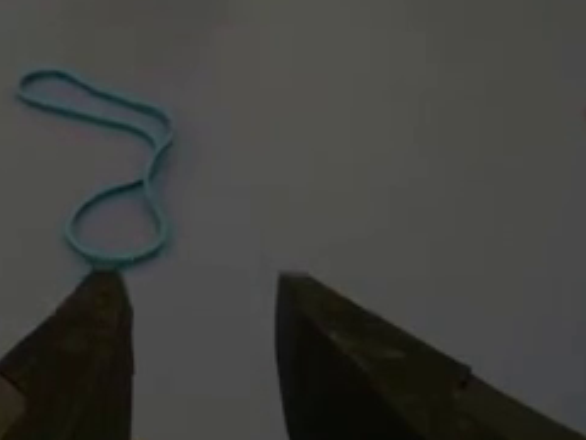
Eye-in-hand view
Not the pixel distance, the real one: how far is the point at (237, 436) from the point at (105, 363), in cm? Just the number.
14.3
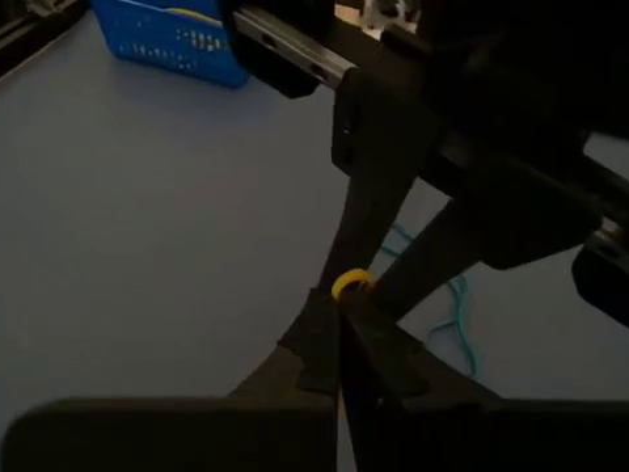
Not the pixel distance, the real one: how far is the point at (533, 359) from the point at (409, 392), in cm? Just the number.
21.9
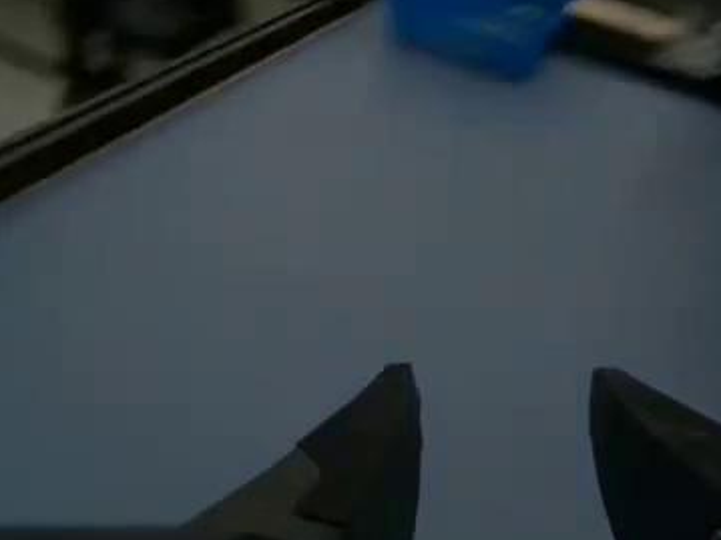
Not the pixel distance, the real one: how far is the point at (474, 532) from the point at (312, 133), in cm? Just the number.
28.6
